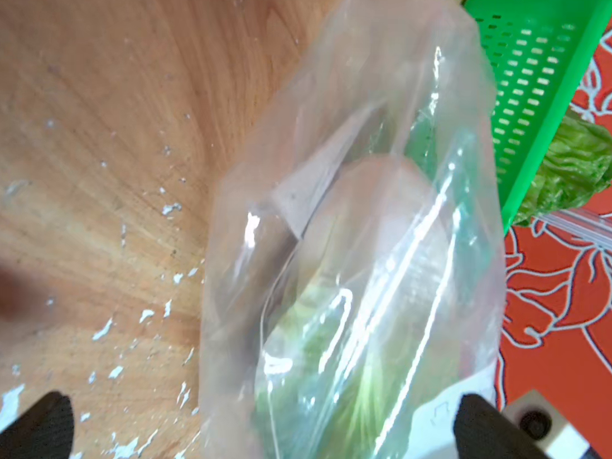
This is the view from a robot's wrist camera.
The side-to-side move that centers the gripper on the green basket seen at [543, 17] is 20.0 cm to the right.
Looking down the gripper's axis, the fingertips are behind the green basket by 23.8 cm.
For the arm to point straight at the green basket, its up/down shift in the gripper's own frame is 7.6 cm up.
